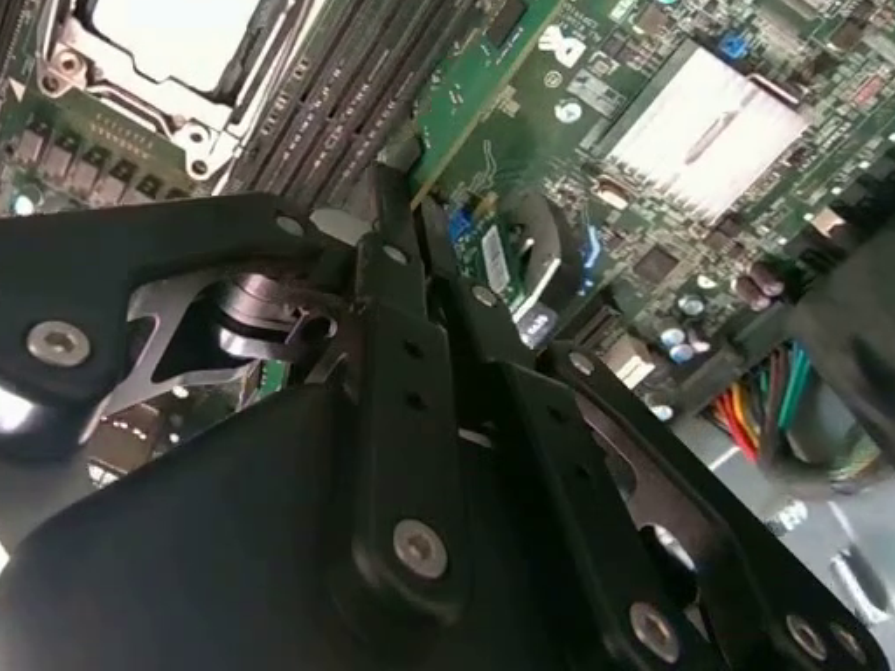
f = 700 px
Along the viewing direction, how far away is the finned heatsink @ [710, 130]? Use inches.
~8.2 inches.
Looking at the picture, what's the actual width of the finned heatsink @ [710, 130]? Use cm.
~4.6 centimeters.
